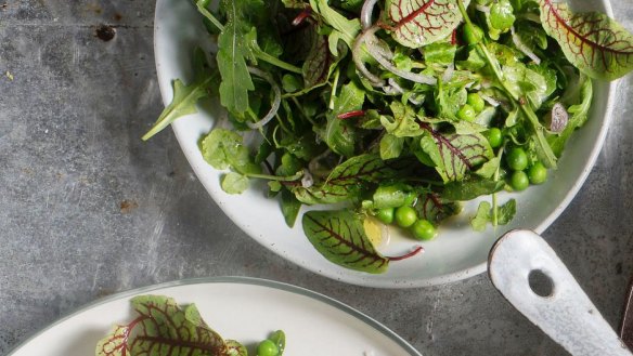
Depth estimate for the arugula leaf seen at x=186, y=94, please.
a: 128.1 centimeters
b: 58.7 centimeters
Answer:
b
Depth estimate for the sliced red onion seen at x=274, y=102, please.
a: 38.2 centimeters
b: 25.2 centimeters
c: 57.9 centimeters
Answer:
c
Depth estimate for the metal spoon seen at x=553, y=302, please.
a: 5.3 centimeters
b: 54.5 centimeters
c: 11.5 centimeters
d: 25.0 centimeters
Answer:
b
Depth estimate for the red-veined sorrel leaf seen at x=346, y=240, please.
a: 58.5 centimeters
b: 32.4 centimeters
Answer:
a
Quick check: width of the sliced red onion seen at x=274, y=102?
a: 3.8 centimeters
b: 2.0 centimeters
Answer:
b
how wide is the red-veined sorrel leaf seen at x=346, y=240, more than 5 centimeters?
a: Yes
b: No
Answer:
b
